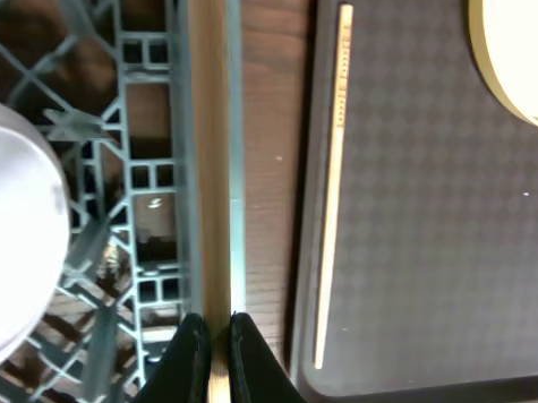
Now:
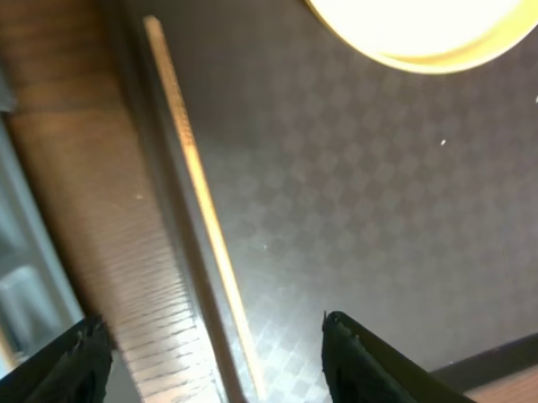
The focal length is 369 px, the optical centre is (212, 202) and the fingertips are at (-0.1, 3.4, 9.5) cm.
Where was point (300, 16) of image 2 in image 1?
[460, 49]
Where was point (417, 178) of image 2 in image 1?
[496, 217]
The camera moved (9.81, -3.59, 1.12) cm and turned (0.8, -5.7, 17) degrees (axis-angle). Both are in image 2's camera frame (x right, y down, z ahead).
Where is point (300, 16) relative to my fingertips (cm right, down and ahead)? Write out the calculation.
Same point in image 1: (460, 49)
Lens distortion: small
Corrected for the turn = (460, 49) rotated by (-0.8, 5.7, -17) degrees = (454, -31)
Parallax in x = 454 − 300 = 154 px
Pixels from centre = 454 − 212 = 242 px
Depth = (focal length × move right − pixels from centre × move ahead) ÷ parallax = (369 × 9.81 − 242 × 1.12) ÷ 154 = (3619.89 − 271.04) ÷ 154 = 3348.85 ÷ 154 = 21.7 cm
Right of the camera = (x − centre x) × depth ÷ focal length = (300 − 212) × 21.7 ÷ 369 = 5.2 cm
Down from the camera = (y − centre y) × depth ÷ focal length = (16 − 202) × 21.7 ÷ 369 = -10.9 cm
Offset = (right, down, depth) − fingertips = (5.2, -10.9, 21.7) − (-0.1, 3.4, 9.5) = (5.3, -14.3, 12.2) cm
Is that point where the fingertips would close? no
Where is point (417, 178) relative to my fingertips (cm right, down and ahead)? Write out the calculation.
Same point in image 1: (496, 217)
Lens distortion: small
Corrected for the turn = (496, 217) rotated by (-0.8, 5.7, -17) degrees = (550, 127)
Parallax in x = 550 − 417 = 133 px
Pixels from centre = 550 − 212 = 338 px
Depth = (focal length × move right − pixels from centre × move ahead) ÷ parallax = (369 × 9.81 − 338 × 1.12) ÷ 133 = (3619.89 − 378.56) ÷ 133 = 3241.33 ÷ 133 = 24.4 cm
Right of the camera = (x − centre x) × depth ÷ focal length = (417 − 212) × 24.4 ÷ 369 = 13.6 cm
Down from the camera = (y − centre y) × depth ÷ focal length = (178 − 202) × 24.4 ÷ 369 = -1.6 cm
Offset = (right, down, depth) − fingertips = (13.6, -1.6, 24.4) − (-0.1, 3.4, 9.5) = (13.7, -5.0, 14.9) cm
Is that point where the fingertips would close? no
